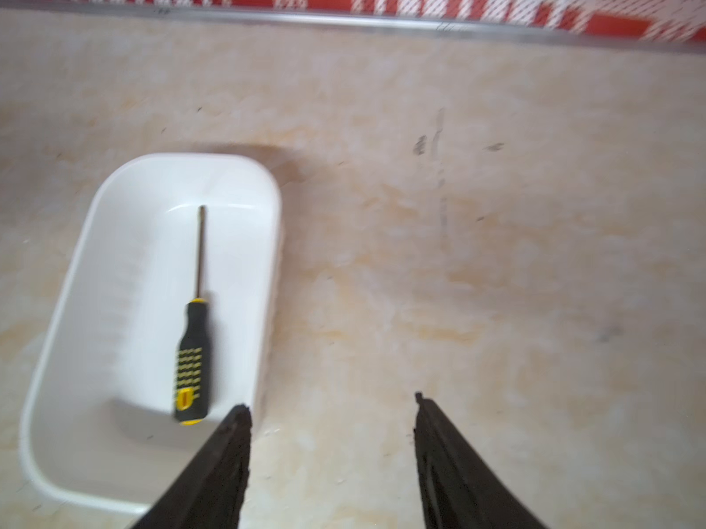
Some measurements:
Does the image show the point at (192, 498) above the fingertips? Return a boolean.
False.

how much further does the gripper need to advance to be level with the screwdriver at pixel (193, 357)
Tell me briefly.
About 13.0 centimeters, forward only.

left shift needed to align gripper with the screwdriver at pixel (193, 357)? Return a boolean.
true

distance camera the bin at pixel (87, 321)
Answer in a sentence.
Its depth is about 24.2 centimeters.

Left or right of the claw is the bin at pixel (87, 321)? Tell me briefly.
Going by the photo, left.

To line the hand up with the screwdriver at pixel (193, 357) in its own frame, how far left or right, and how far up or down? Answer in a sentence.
It's 11.4 centimeters left and 9.4 centimeters down.

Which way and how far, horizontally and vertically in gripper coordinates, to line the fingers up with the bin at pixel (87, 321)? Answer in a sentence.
You'd move 19.5 centimeters left and 6.0 centimeters down.

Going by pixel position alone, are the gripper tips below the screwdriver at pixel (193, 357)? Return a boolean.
True.

